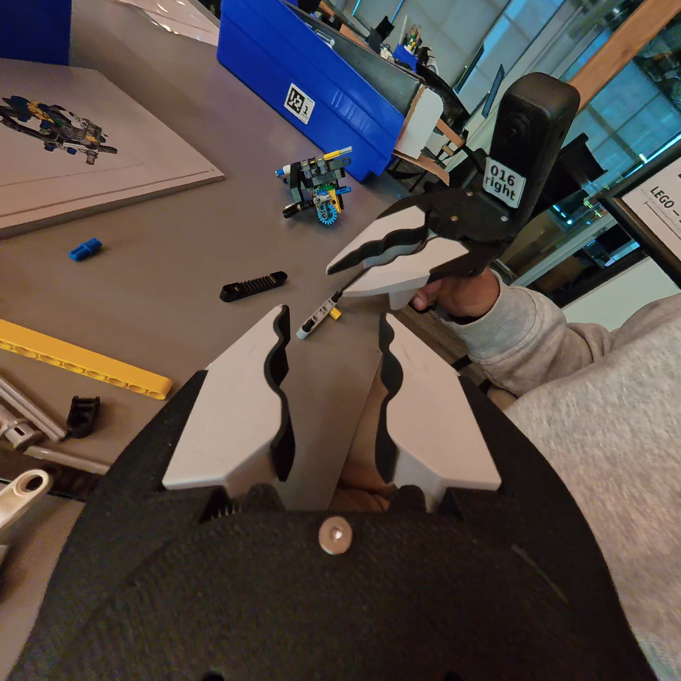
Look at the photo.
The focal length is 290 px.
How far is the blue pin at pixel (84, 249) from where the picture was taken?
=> 147 mm
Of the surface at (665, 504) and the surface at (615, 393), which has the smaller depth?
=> the surface at (665, 504)
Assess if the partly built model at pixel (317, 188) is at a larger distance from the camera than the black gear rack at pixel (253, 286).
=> yes
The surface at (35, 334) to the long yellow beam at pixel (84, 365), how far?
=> 21 mm
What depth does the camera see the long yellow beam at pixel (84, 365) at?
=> 117 mm
